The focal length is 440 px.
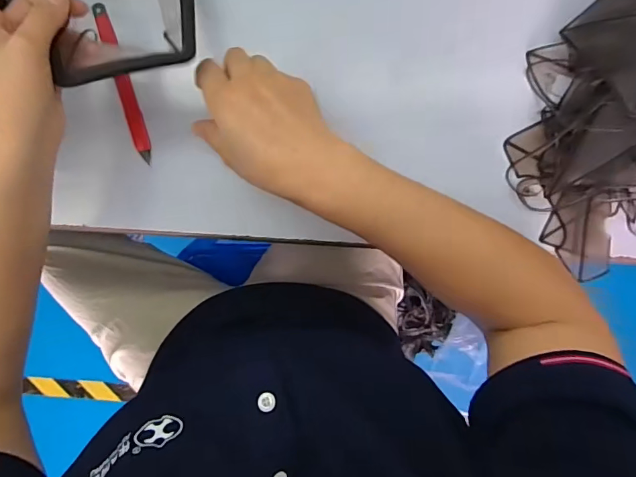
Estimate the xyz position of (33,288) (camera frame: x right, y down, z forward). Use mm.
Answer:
(-217, 39, 312)

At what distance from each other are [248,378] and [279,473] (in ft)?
0.224

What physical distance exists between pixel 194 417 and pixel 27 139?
0.690 feet

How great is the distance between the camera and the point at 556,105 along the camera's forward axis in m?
0.373

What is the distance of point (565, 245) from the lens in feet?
1.271

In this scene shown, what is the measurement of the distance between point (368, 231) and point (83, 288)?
541mm

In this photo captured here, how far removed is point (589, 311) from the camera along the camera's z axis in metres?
0.320

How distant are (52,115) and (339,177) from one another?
200 millimetres

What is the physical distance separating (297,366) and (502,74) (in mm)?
283

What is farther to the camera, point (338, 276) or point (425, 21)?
point (338, 276)

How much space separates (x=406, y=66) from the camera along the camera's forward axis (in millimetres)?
382

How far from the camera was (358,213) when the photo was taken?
0.960 ft

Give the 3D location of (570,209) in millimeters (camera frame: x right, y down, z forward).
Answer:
(202, -22, 384)

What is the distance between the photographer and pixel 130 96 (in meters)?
0.376

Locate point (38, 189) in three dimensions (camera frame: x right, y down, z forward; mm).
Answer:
(-198, -34, 293)

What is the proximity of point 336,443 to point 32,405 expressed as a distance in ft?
4.095

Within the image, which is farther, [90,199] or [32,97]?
[90,199]

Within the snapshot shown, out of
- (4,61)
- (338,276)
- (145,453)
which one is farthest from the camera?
(338,276)

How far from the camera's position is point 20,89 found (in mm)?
265

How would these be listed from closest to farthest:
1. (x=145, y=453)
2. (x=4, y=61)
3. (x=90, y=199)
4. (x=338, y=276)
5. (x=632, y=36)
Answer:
(x=145, y=453), (x=4, y=61), (x=632, y=36), (x=90, y=199), (x=338, y=276)

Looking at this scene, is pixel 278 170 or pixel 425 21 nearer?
pixel 278 170

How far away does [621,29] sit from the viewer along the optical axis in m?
0.351

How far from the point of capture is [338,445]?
9.27 inches
